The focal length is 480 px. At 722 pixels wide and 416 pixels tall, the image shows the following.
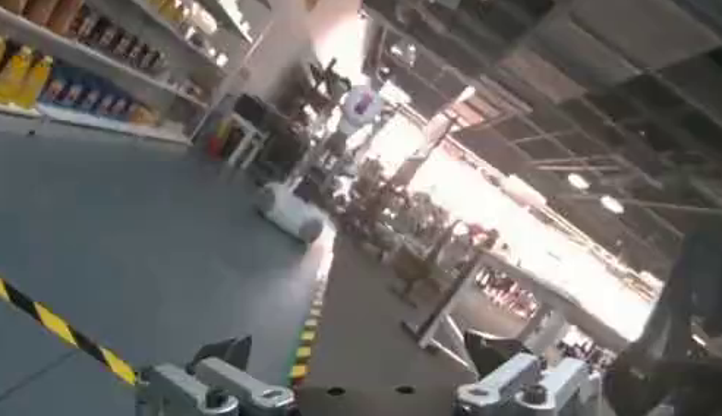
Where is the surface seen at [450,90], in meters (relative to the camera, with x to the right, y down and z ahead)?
(1.085, -1.439, 5.967)

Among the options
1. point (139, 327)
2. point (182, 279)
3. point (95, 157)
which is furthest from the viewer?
point (95, 157)

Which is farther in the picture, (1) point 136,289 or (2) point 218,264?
(2) point 218,264

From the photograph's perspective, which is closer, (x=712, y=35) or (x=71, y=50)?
(x=71, y=50)

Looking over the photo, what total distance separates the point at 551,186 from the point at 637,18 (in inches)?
98.41

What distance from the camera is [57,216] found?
1399 millimetres

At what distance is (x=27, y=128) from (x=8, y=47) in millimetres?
321

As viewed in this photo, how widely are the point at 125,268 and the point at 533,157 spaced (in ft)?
17.22

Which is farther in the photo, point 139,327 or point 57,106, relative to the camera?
point 57,106

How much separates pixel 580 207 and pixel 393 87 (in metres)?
2.63

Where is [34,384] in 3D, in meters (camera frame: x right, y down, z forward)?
(-0.564, 0.304, 0.774)

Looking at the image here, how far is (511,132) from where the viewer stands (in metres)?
5.89

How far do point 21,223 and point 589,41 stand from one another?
13.610ft

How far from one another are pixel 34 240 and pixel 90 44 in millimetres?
1316

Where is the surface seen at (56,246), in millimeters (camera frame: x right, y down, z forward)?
(-824, 104, 1234)

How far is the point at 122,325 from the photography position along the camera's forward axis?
1.11 m

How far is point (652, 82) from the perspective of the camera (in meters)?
4.11

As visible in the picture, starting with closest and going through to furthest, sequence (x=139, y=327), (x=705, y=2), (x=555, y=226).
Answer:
(x=139, y=327)
(x=705, y=2)
(x=555, y=226)

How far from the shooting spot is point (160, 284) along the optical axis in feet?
4.76

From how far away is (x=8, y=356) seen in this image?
789mm

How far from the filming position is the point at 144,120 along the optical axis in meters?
2.98

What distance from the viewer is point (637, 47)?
366.6 cm

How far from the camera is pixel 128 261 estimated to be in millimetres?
1445
